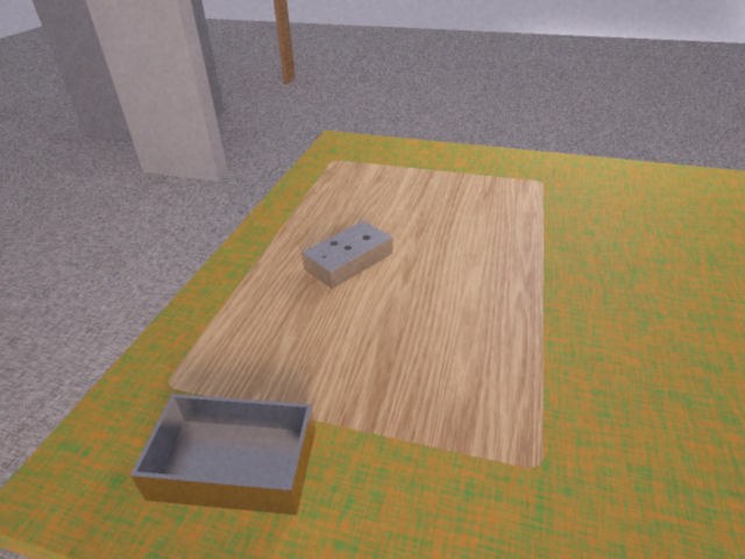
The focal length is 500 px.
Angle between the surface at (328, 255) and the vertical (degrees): 89°
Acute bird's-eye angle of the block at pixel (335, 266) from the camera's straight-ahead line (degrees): 47°
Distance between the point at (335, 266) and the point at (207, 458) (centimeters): 24.6 centimeters
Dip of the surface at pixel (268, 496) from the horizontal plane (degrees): 90°
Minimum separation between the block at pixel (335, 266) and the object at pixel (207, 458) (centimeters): 18.8 centimeters
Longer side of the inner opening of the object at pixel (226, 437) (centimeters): 11.2 centimeters
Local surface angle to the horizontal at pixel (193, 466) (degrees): 0°
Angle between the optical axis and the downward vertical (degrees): 51°
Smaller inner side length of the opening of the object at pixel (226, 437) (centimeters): 6.7 centimeters
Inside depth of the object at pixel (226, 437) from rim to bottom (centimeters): 3.3 centimeters
